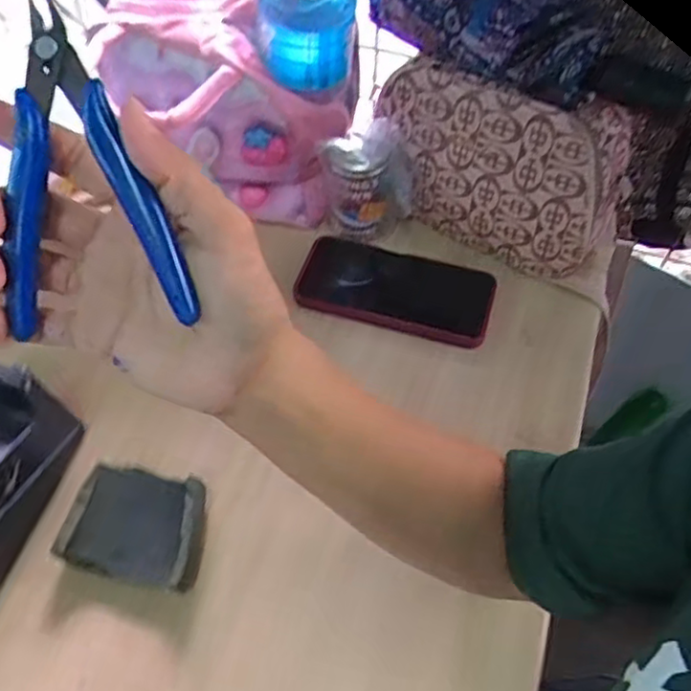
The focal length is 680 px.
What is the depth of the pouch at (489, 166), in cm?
57.2
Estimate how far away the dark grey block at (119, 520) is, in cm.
45.2
